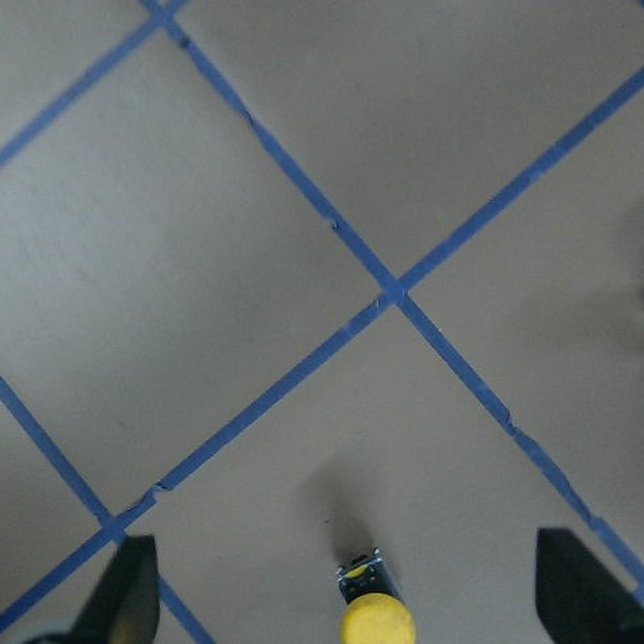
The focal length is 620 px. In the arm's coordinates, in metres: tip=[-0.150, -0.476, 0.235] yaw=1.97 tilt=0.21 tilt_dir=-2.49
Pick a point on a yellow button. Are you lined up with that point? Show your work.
Yellow button: pixel (379, 617)
Going straight down, the gripper lands at: (338, 447)
Error right in the picture ≈ 0.018 m
Error up in the picture ≈ -0.081 m
Picture right, in the arm's axes = (cos(yaw), sin(yaw)) = (cos(1.97), sin(1.97)) = (-0.389, 0.921)
Picture up, in the arm's axes = (-sin(yaw), cos(yaw)) = (-0.921, -0.389)
Move = error right × picture right + error up × picture up = 0.018 × (-0.389, 0.921) + (-0.081) × (-0.921, -0.389) = (0.068, 0.048) m
New position = tip + move = (-0.150, -0.476) + (0.068, 0.048) = (-0.082, -0.428) m
Length of the move = √(0.068² + 0.048²) = 0.083 m
Lined up (within 0.02 m)? 0.083 ≥ 0.02, so no
